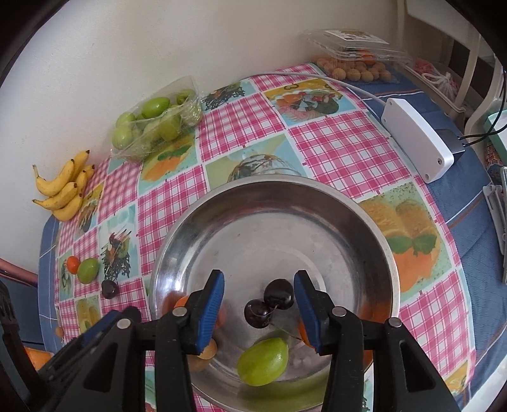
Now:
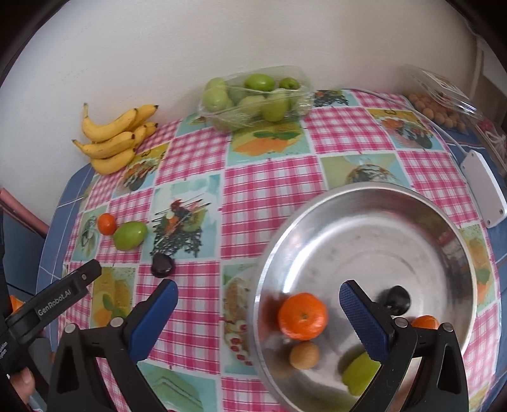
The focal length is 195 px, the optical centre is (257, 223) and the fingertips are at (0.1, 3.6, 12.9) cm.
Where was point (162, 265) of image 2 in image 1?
[108, 290]
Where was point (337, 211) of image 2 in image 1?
[210, 217]
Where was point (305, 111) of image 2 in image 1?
[196, 120]
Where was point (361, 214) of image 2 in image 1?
[238, 212]
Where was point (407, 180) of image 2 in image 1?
[298, 158]
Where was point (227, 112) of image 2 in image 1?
[133, 145]
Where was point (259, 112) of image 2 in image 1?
[157, 135]
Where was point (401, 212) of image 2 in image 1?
[280, 200]
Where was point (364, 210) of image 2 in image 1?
[240, 208]
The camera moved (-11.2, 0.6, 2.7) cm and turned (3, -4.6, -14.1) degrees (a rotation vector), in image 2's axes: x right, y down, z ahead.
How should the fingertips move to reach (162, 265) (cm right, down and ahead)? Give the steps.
Same point in image 1: (108, 290)
Lens distortion: too large to triangulate
Depth ≈ 19.5 cm
Right of the camera ≈ -10.6 cm
Down from the camera ≈ 4.7 cm
From the fingertips = (right, down, depth) − fingertips = (-10.6, 4.7, 19.5) − (0.1, 3.6, 12.9) = (-10.7, 1.1, 6.6) cm
Would closing now pinch that exact spot? no
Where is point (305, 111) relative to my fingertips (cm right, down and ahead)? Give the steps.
Same point in image 1: (196, 120)
Lens distortion: too large to triangulate
Depth ≈ 26.2 cm
Right of the camera ≈ 7.6 cm
Down from the camera ≈ -17.4 cm
From the fingertips = (right, down, depth) − fingertips = (7.6, -17.4, 26.2) − (0.1, 3.6, 12.9) = (7.5, -21.0, 13.3) cm
Would closing now pinch that exact spot? no
